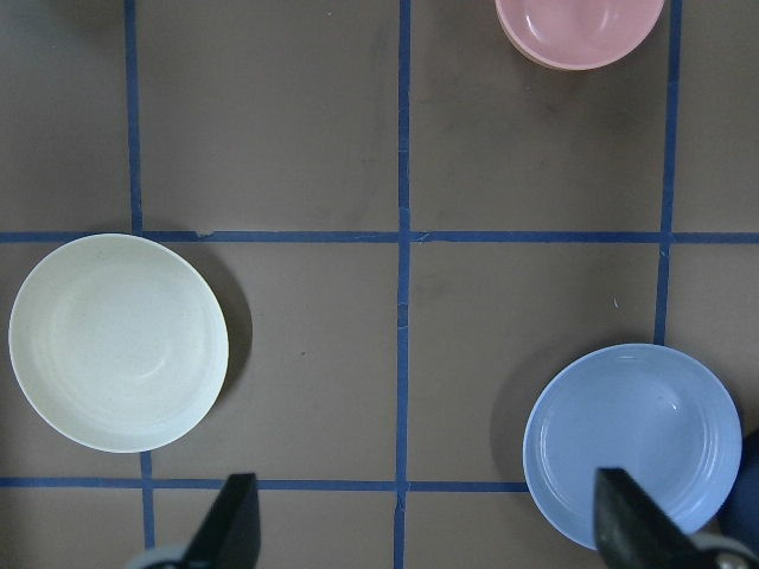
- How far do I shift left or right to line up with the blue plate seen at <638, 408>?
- 22.7 cm right
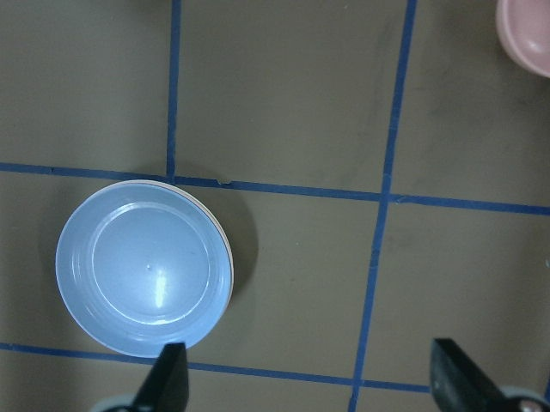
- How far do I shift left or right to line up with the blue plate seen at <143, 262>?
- 17.4 cm left
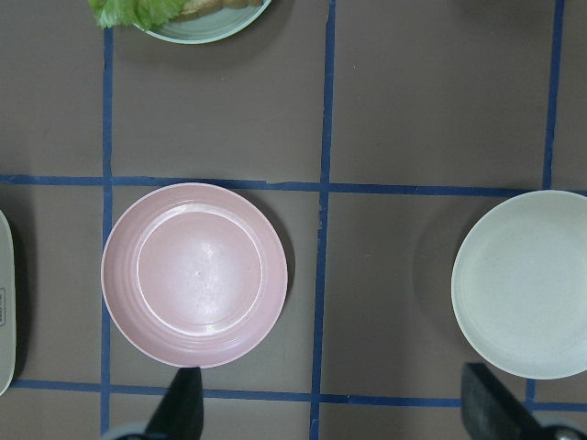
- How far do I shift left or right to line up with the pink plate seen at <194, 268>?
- 13.0 cm left
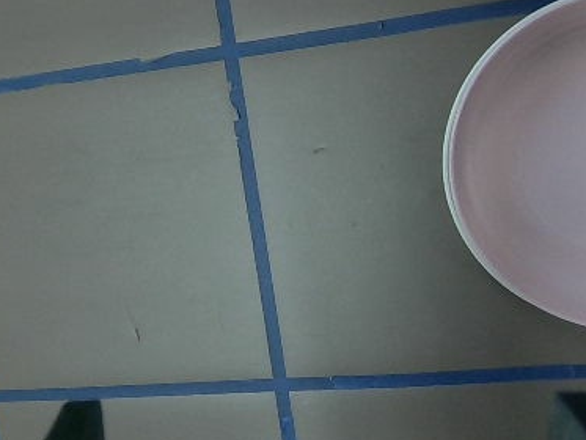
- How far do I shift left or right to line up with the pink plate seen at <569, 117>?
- 17.1 cm right
